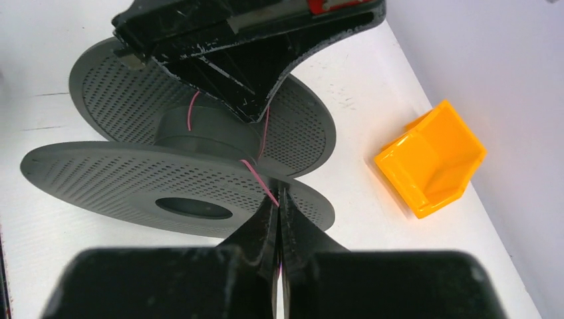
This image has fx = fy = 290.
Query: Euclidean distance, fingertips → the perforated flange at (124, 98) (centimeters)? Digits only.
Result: 12.2
